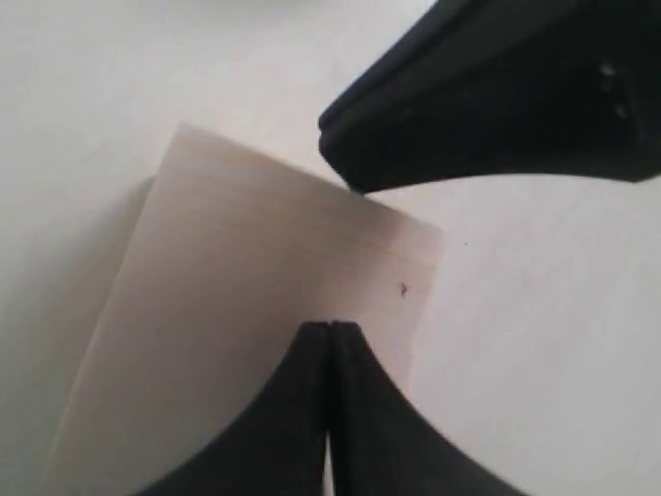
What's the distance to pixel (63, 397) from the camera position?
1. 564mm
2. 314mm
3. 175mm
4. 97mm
3. 175mm
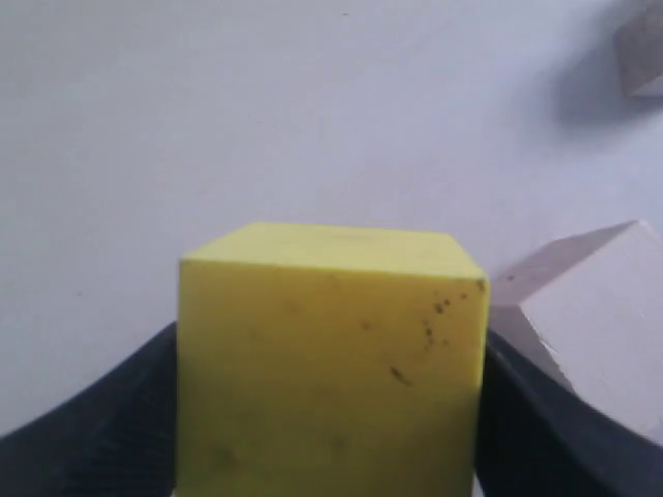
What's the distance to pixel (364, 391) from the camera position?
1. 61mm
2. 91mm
2. 91mm
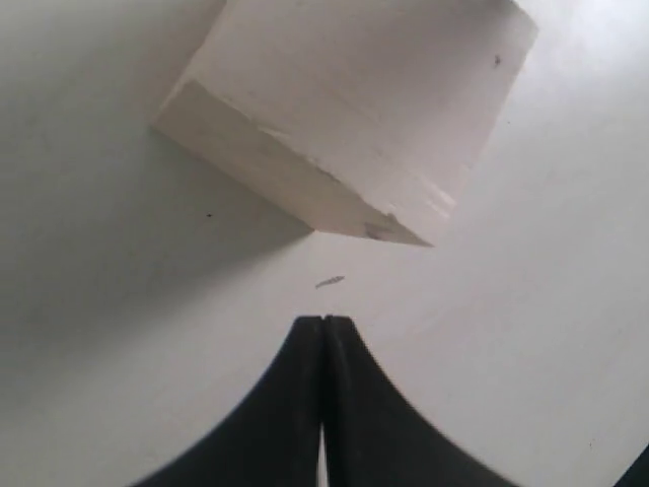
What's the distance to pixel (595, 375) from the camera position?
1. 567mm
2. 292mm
2. 292mm
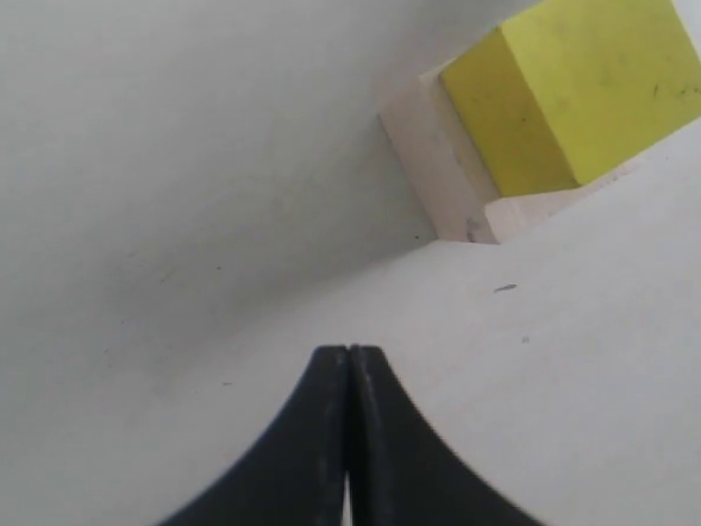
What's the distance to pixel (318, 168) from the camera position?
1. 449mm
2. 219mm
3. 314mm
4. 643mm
3. 314mm
